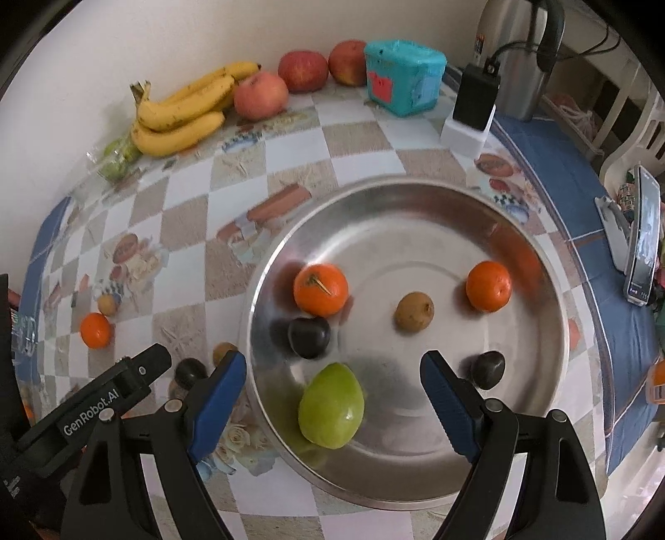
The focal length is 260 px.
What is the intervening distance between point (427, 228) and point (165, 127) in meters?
0.358

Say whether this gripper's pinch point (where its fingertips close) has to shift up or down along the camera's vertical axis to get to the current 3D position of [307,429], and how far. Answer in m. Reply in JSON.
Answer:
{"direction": "down", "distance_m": 0.046}

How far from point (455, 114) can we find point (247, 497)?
400 mm

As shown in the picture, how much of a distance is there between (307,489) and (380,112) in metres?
0.388

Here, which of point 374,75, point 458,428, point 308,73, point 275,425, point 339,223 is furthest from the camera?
point 308,73

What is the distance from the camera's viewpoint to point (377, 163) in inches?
8.90

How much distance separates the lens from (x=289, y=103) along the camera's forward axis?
0.943ft

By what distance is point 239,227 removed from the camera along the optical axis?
21.8cm

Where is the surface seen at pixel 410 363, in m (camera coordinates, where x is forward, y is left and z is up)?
(0.166, -0.055, -0.054)

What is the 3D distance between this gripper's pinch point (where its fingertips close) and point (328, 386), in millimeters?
23

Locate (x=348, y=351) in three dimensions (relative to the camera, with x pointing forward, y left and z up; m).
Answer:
(0.174, -0.012, -0.046)

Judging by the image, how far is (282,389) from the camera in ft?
0.507

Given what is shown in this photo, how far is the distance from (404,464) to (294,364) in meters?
0.106

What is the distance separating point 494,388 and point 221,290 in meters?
0.230

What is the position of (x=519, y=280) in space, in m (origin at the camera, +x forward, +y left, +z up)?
(0.163, -0.151, 0.004)

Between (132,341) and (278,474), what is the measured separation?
0.187m

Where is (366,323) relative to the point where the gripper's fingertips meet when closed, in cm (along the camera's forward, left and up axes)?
(5.0, -2.4, 0.9)

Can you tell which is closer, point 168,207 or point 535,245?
point 535,245

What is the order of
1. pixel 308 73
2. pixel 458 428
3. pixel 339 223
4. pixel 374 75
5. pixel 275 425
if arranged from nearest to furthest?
pixel 458 428
pixel 275 425
pixel 339 223
pixel 374 75
pixel 308 73

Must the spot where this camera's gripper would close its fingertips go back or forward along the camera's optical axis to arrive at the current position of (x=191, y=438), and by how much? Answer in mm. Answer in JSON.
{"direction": "back", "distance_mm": 72}

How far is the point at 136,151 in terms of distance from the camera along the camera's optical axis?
0.290 metres

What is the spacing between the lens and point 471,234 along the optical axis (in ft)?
0.602

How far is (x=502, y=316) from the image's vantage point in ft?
0.544

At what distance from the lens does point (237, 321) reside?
0.190 m

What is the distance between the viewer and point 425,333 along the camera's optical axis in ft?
0.563

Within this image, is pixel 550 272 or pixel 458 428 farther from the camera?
pixel 550 272
